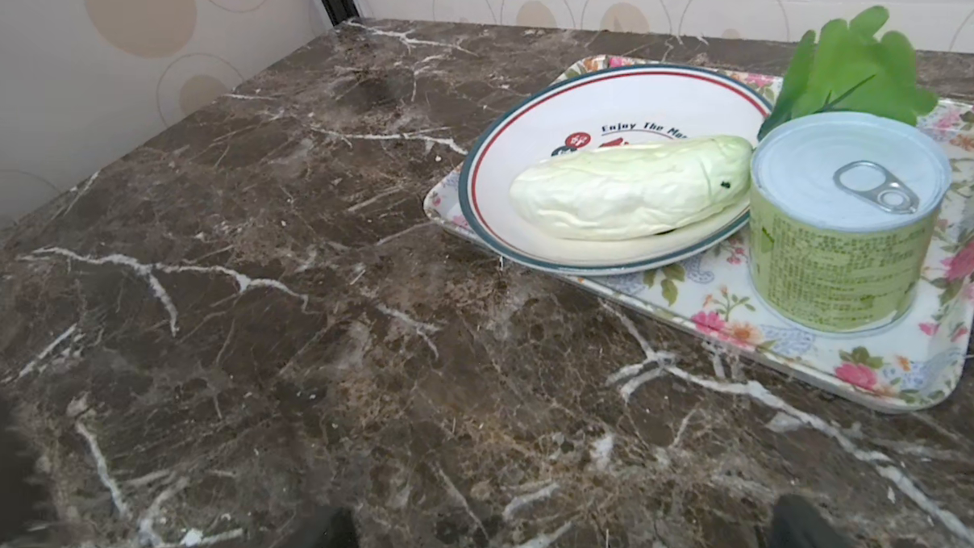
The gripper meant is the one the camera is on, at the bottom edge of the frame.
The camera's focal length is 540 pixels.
> 4.9cm forward along the gripper axis — would that still leave it short of the floral tray at pixel (896, 367)? Answer yes or no.
yes
> Along the hand's own axes, what displacement gets it to the green can at pixel (854, 179), in cm? Number only. Use signs: + is right and up and forward.
+12, +0, +14
> How big is the sideways gap from the hand to the floral tray at pixel (896, 367), and which way, in cm? Number only. Count right as positive.
+14
> Estimate the straight-line distance from the gripper tips to the plate at pixel (644, 102). [cm] Number only.
33
